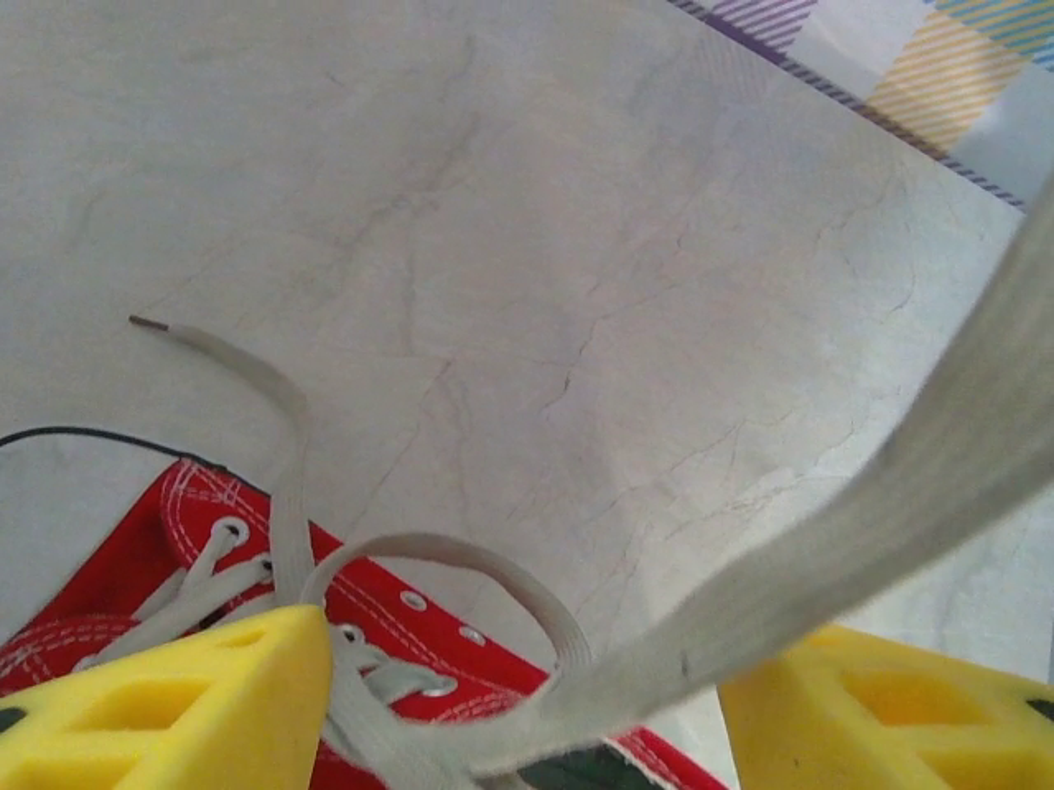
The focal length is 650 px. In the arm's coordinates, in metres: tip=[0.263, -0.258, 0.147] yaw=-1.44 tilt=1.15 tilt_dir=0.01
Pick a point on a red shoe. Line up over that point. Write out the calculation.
Red shoe: at (89, 576)
Where the gripper would land: (455, 726)
Offset right in the picture ≈ -0.090 m
Offset up in the picture ≈ 0.036 m
Picture right, in the arm's axes = (cos(yaw), sin(yaw)) = (cos(-1.44), sin(-1.44)) = (0.130, -0.991)
Picture up, in the arm's axes = (-sin(yaw), cos(yaw)) = (0.991, 0.130)
Move = offset right * picture right + offset up * picture up = -0.090 * (0.130, -0.991) + 0.036 * (0.991, 0.130) = (0.024, 0.094) m
Target = tip + move = (0.263, -0.258) + (0.024, 0.094) = (0.287, -0.164) m
Length of the move = sqrt(0.024^2 + 0.094^2) = 0.097 m
Lined up to begin with (within 0.02 m)? 0.097 >= 0.02, so no
